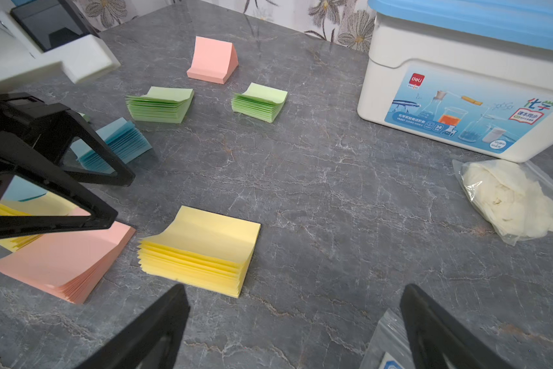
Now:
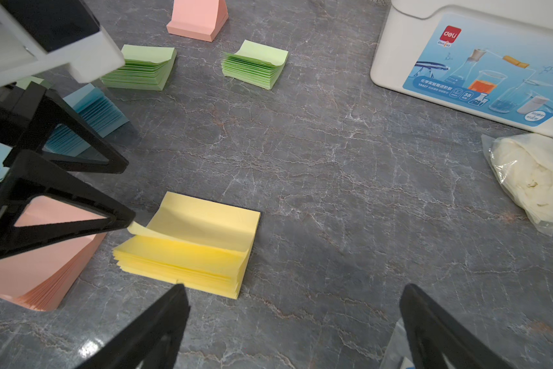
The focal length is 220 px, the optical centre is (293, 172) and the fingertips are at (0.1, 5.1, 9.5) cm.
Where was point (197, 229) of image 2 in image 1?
[205, 238]
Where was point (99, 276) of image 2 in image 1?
[120, 276]
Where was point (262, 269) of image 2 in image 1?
[260, 273]
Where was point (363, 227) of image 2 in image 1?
[350, 238]
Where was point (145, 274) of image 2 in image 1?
[160, 275]
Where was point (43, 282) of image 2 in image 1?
[77, 277]
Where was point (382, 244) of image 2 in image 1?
[366, 252]
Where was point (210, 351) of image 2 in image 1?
[213, 343]
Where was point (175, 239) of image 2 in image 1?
[186, 246]
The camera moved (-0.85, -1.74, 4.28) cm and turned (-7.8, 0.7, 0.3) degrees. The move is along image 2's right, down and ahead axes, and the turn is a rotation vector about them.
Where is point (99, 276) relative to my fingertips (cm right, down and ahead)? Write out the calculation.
Match in image 1: (120, 276)
Lens distortion: small
Without the rotation = (120, 276) rotated by (7.8, -0.7, -0.3) degrees = (125, 243)
Disparity in y = 243 − 276 = -33 px
Pixels from centre = 243 − 172 = 71 px
Depth = (focal length × move down − pixels from centre × move ahead) / disparity = (220 × (-1.74) − 71 × 4.28) / (-33) = (-382.8 − 303.88) / (-33) = -686.68 / (-33) = 20.8 cm
Right of the camera ≈ -18.5 cm
Down from the camera ≈ 9.2 cm
Offset = (right, down, depth) − fingertips = (-18.5, 9.2, 20.8) − (0.1, 5.1, 9.5) = (-18.6, 4.1, 11.3) cm
Between the fingers? no
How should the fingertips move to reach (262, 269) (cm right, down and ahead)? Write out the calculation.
Match in image 1: (260, 273)
Lens distortion: small
Without the rotation = (260, 273) rotated by (7.8, -0.7, -0.3) degrees = (259, 239)
Disparity in y = 239 − 269 = -30 px
Pixels from centre = 239 − 172 = 67 px
Depth = (focal length × move down − pixels from centre × move ahead) / disparity = (220 × (-1.74) − 67 × 4.28) / (-30) = (-382.8 − 286.76) / (-30) = -669.56 / (-30) = 22.3 cm
Right of the camera ≈ -3.2 cm
Down from the camera ≈ 9.3 cm
Offset = (right, down, depth) − fingertips = (-3.2, 9.3, 22.3) − (0.1, 5.1, 9.5) = (-3.3, 4.2, 12.8) cm
Between the fingers? no
